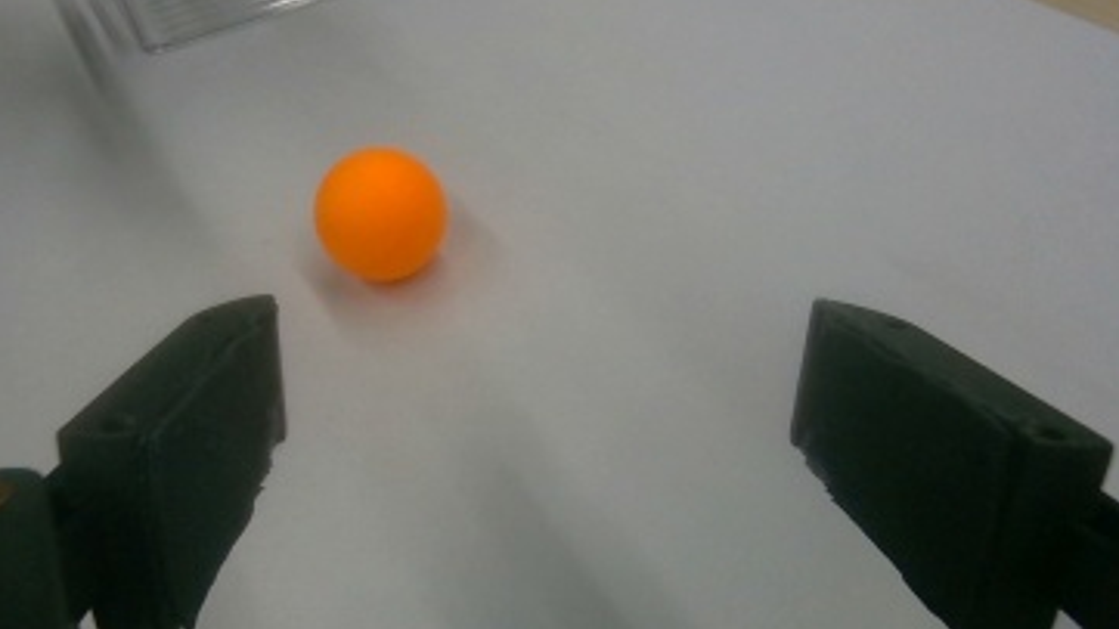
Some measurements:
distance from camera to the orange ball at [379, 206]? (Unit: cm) 19 centimeters, roughly.
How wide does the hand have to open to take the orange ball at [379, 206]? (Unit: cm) Probably around 4 centimeters.
